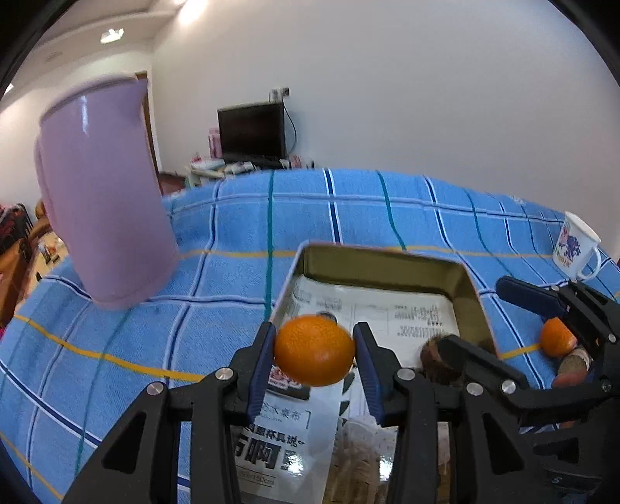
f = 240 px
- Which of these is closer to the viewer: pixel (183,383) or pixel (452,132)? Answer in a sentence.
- Checking pixel (183,383) against pixel (452,132), the one with less depth is pixel (183,383).
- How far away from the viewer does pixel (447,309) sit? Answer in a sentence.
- Looking through the camera, pixel (447,309) is about 19.7 centimeters away.
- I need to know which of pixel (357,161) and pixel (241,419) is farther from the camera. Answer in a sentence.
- Between pixel (357,161) and pixel (241,419), the greater distance from the camera belongs to pixel (357,161).
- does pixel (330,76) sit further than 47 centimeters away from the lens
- yes
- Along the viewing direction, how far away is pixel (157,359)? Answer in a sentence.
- Pixel (157,359) appears at a camera distance of 15.0 centimeters.
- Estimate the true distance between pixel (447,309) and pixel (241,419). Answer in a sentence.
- Pixel (241,419) lies at a distance from pixel (447,309) of about 20.1 centimeters.
